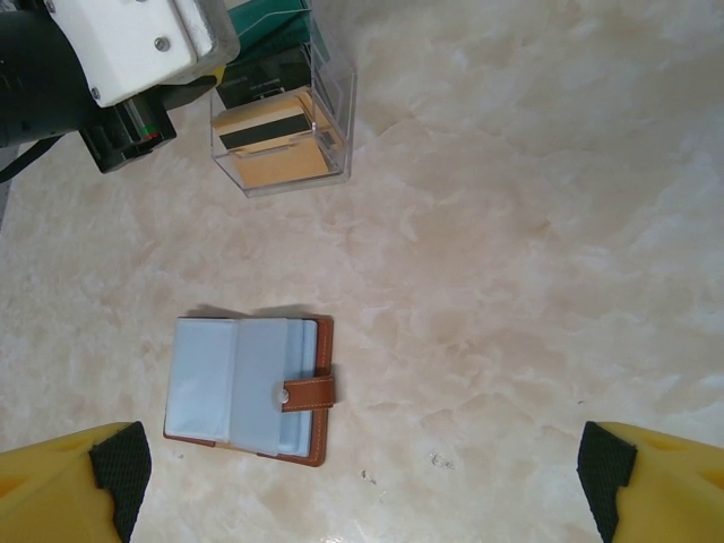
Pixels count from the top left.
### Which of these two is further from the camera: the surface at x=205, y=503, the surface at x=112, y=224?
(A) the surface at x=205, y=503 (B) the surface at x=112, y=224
B

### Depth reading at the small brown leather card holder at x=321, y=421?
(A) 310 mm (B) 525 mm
A

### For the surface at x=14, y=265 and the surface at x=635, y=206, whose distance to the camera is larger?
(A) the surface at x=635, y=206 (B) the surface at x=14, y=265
B

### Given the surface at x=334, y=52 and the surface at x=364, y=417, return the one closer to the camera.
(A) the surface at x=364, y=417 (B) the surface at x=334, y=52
A

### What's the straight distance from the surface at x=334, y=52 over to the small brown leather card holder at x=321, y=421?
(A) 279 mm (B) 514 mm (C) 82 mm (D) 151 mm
A

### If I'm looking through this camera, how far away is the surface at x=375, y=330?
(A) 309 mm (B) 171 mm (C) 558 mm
A

